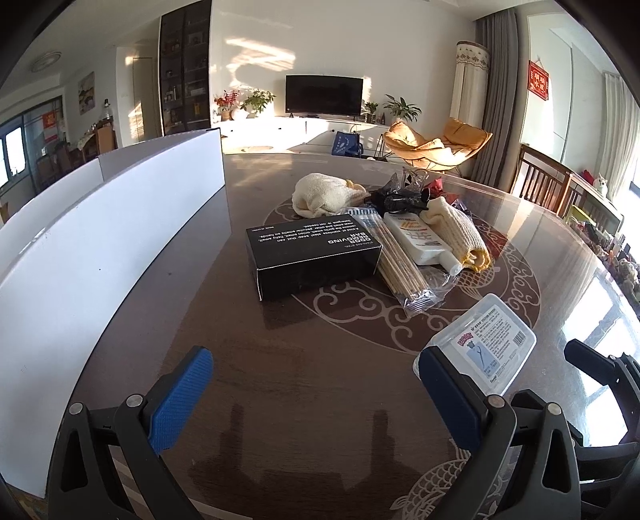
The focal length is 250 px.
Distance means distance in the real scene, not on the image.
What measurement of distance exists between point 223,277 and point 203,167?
0.602 feet

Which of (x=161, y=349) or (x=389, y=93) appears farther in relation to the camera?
(x=389, y=93)

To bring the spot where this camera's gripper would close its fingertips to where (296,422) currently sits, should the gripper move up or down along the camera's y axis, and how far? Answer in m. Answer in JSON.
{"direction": "down", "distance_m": 0.043}

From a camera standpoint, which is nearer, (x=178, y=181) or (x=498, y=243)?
(x=178, y=181)

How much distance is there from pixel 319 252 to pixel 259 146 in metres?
2.848

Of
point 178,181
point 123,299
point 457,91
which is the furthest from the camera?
point 457,91

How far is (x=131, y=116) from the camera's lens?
2595mm

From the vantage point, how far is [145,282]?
190 mm

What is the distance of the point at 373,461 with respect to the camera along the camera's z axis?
99 millimetres

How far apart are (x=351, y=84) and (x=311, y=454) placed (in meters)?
2.986

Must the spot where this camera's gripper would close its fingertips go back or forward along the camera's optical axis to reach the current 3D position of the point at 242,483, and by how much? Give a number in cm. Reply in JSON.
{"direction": "back", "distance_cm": 4.3}

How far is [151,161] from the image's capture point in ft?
0.578

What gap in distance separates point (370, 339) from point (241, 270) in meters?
0.121

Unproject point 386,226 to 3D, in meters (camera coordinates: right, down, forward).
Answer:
(0.072, -0.051, 0.232)

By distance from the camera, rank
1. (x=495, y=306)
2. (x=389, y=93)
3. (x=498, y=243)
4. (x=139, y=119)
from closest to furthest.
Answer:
(x=495, y=306), (x=498, y=243), (x=389, y=93), (x=139, y=119)

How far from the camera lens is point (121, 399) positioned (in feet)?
0.357

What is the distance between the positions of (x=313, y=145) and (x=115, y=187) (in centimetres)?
271.2

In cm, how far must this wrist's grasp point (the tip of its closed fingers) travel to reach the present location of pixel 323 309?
4.9

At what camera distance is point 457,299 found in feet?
0.626

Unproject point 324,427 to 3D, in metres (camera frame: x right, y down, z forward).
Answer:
(0.006, 0.080, 0.115)

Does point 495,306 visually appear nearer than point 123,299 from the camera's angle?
Yes

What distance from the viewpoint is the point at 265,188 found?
0.350 meters

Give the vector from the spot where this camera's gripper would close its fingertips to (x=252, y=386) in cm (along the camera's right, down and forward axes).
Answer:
(-3.6, 2.8, 0.0)

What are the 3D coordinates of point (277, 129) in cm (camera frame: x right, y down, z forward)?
(-40.5, -166.2, 237.0)

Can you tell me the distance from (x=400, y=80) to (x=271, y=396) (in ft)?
10.010

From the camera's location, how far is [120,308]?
164mm

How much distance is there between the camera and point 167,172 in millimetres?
208
